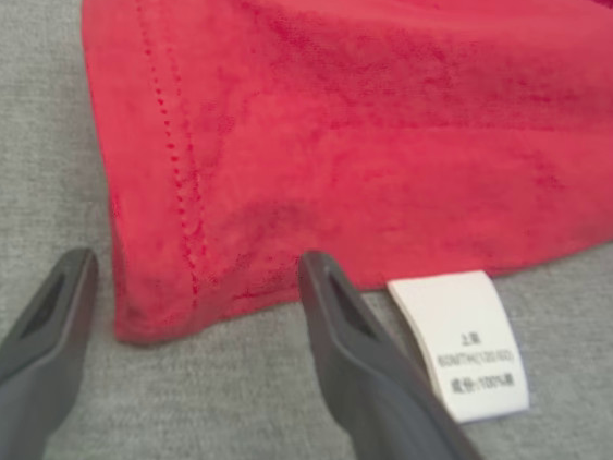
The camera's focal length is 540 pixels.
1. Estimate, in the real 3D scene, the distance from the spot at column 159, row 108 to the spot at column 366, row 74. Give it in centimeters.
5.3 centimeters
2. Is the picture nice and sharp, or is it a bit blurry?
It's a bit soft and blurry, especially around the gripper fingers.
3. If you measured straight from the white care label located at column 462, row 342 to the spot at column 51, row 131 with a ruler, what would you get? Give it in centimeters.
10.7 centimeters
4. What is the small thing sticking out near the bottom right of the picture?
It's a white fabric tag with dark printed text on it.
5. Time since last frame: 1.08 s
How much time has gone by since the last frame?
It has been 1.08 s since the last frame.
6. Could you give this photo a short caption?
Gripper reaching for red fabric
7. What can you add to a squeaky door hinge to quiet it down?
A little oil or lubricant
